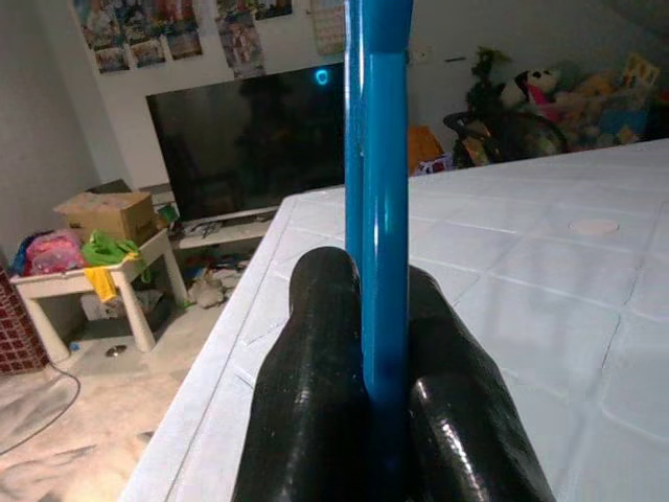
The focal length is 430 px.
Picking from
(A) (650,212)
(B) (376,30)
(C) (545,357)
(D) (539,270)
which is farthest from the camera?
(A) (650,212)

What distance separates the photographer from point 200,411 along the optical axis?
0.858 feet

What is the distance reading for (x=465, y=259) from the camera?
0.42m

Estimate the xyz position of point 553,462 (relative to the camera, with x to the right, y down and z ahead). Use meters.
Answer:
(0.098, 0.097, 0.193)

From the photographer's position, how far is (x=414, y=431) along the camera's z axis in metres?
0.06

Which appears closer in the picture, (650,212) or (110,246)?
(650,212)

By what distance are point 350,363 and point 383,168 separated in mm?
29

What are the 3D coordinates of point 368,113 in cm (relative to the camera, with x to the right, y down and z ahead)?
(0.5, -2.0, 6.4)

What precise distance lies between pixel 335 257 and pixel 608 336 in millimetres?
261

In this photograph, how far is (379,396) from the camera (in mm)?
60

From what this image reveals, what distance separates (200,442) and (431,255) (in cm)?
28.3

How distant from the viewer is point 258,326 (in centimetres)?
35.2

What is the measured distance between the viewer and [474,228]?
495 millimetres

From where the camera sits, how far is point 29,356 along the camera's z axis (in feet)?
5.50

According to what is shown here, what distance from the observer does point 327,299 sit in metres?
0.07

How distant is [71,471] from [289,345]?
57.66 inches

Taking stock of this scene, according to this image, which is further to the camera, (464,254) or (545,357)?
(464,254)

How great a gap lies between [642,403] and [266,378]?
0.776 ft

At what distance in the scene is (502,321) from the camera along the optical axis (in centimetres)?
30.6

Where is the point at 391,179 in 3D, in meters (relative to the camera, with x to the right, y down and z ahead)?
(0.008, -0.010, 0.062)

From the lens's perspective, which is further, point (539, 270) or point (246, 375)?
point (539, 270)

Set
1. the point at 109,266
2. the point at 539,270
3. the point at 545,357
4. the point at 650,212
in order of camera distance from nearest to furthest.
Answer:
the point at 545,357 → the point at 539,270 → the point at 650,212 → the point at 109,266

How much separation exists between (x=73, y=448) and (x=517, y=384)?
4.756ft
